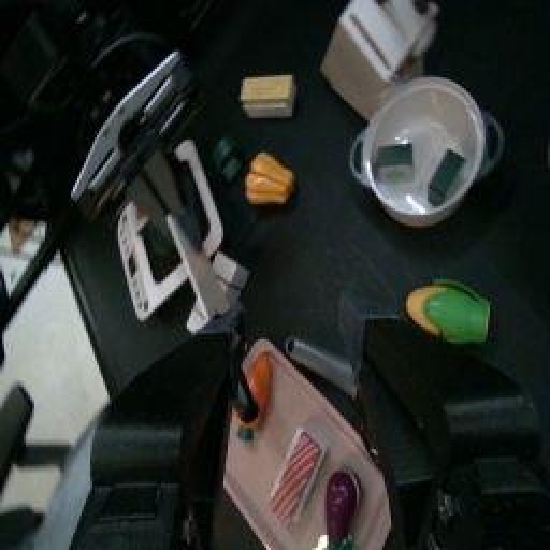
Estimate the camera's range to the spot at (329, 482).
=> around 13.4 in
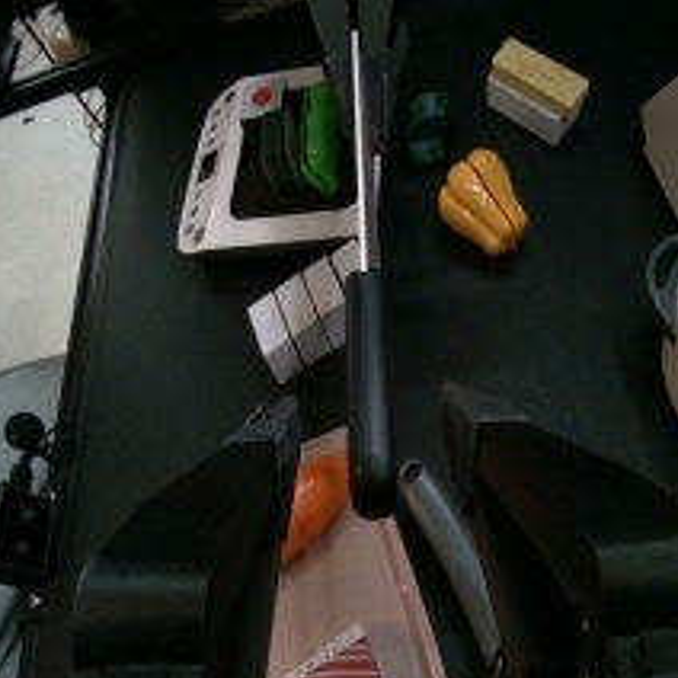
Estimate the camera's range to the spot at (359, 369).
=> around 5.1 in
